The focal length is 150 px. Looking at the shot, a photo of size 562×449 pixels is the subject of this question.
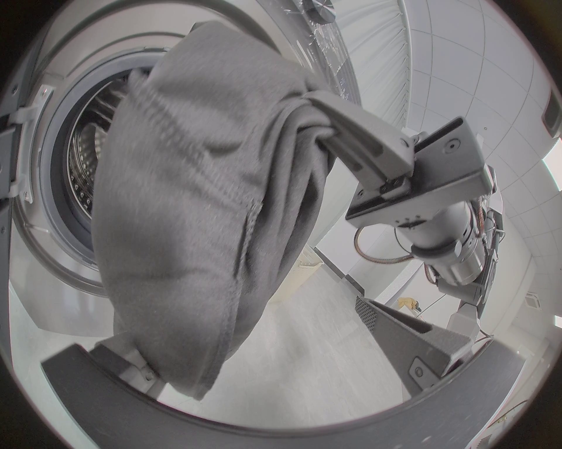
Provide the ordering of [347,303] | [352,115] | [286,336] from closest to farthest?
[352,115], [286,336], [347,303]

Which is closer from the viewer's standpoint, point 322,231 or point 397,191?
point 397,191

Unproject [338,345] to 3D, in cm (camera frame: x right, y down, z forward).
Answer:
(39.4, 83.2, 82.7)

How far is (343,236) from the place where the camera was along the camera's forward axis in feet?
7.792

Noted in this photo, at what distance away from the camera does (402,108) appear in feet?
5.209

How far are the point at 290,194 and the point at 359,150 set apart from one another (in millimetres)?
52

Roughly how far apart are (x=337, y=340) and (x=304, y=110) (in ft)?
4.117

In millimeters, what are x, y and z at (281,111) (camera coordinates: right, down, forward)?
(0, -55, 64)

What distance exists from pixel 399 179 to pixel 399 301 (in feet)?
8.661

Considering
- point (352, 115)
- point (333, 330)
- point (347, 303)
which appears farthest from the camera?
point (347, 303)

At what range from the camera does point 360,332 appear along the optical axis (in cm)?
114.4

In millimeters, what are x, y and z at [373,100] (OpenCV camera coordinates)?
(932, -1245, 1105)

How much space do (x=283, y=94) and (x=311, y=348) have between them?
38.87 inches

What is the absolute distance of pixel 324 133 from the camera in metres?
0.074

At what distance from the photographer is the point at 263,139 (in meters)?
0.063

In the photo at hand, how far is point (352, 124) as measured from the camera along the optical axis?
0.069m

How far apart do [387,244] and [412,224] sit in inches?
105.29

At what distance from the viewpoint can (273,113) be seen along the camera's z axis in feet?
0.203

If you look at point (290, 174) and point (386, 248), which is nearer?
point (290, 174)

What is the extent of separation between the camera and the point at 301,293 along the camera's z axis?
115.1 cm

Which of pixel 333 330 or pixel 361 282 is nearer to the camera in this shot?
pixel 333 330

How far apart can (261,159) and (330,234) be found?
2551 millimetres

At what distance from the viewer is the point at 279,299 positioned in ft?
2.879
